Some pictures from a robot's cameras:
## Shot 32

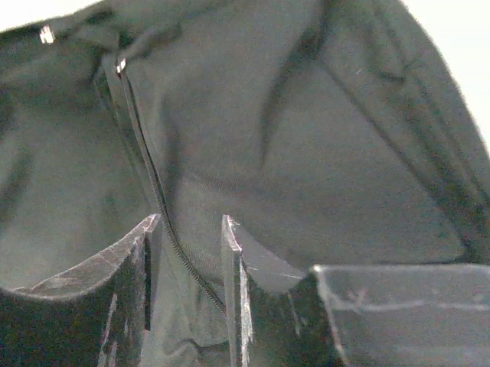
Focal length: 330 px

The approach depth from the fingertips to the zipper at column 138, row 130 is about 7.5 cm.
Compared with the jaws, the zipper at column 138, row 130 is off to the left.
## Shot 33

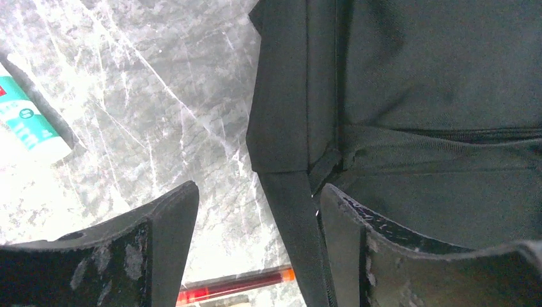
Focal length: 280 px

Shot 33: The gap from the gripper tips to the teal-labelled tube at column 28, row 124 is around 16.0 cm.
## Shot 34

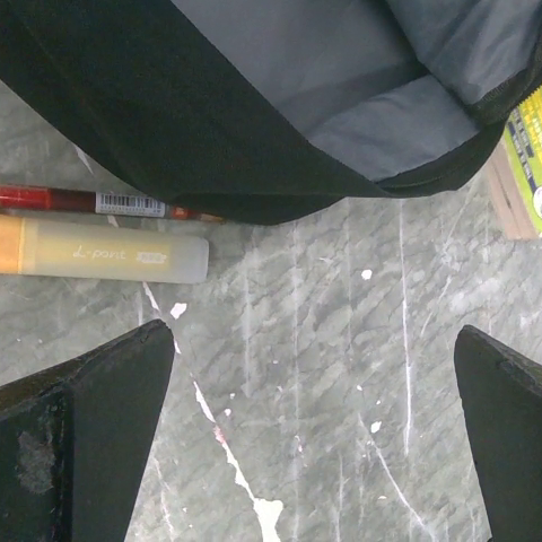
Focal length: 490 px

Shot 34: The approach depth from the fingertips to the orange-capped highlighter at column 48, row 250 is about 5.2 cm.
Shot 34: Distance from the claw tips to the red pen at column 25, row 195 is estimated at 14.3 cm.
